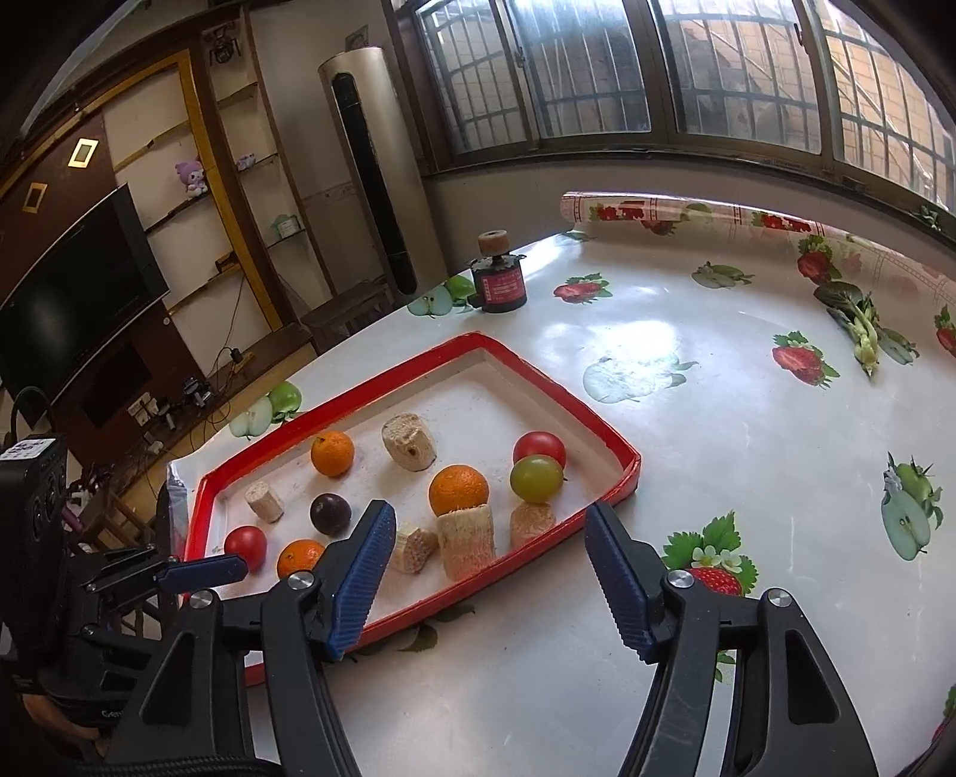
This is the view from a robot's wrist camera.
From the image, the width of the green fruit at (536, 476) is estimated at 27 millimetres.
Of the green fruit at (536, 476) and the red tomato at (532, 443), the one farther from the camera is the red tomato.
